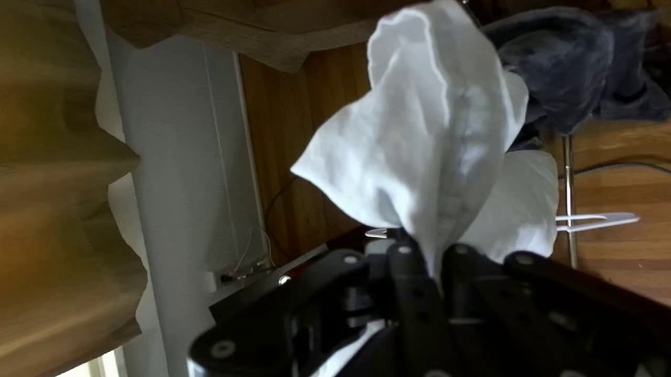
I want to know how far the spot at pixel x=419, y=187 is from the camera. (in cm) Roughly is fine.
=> 14 cm
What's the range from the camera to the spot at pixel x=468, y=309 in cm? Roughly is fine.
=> 10 cm
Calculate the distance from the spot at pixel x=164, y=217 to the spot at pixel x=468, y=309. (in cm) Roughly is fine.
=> 130 cm
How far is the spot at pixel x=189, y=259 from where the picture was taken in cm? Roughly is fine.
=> 133 cm
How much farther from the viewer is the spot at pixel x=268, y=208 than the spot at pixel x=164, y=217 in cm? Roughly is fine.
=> 47 cm
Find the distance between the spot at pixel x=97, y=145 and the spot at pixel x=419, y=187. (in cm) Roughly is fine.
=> 100 cm
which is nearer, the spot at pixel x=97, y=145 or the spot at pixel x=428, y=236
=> the spot at pixel x=428, y=236
